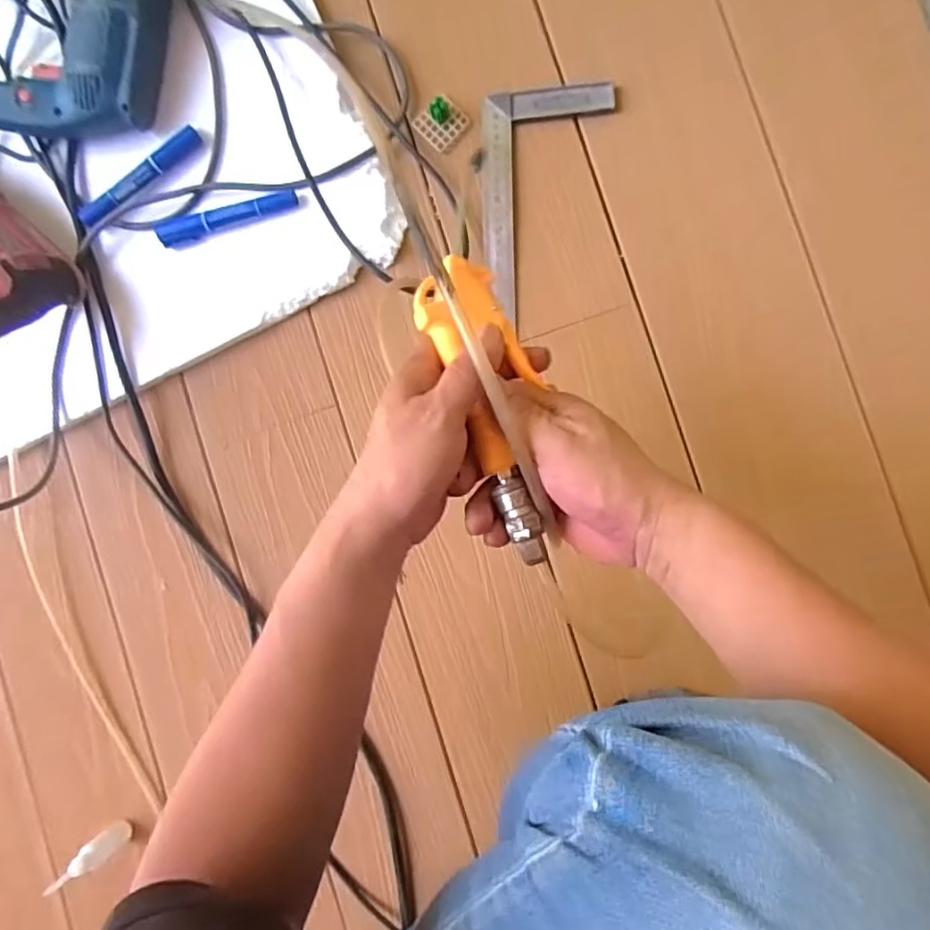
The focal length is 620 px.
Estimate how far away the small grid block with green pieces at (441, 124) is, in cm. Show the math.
Opposite edges: (419, 110), (457, 144)
Real span across the line of sight ≈ 4.9 cm
Apparent span = sqrt((457 - 419)^2 + (144 - 110)^2) = 51 px
Distance = focal length * real span / apparent span = 620 * 4.9 / 51 = 59.6 cm
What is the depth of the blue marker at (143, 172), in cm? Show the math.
Opposite edges: (82, 224), (198, 132)
Real span across the line of sight ≈ 15.1 cm
Apparent span = sqrt((198 - 82)^2 + (224 - 132)^2) = 148 px
Distance = focal length * real span / apparent span = 620 * 15.1 / 148 = 63.3 cm
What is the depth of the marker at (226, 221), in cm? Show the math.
Opposite edges: (158, 240), (297, 193)
Real span across the line of sight ≈ 14.5 cm
Apparent span = sqrt((297 - 158)^2 + (240 - 193)^2) = 147 px
Distance = focal length * real span / apparent span = 620 * 14.5 / 147 = 61.2 cm
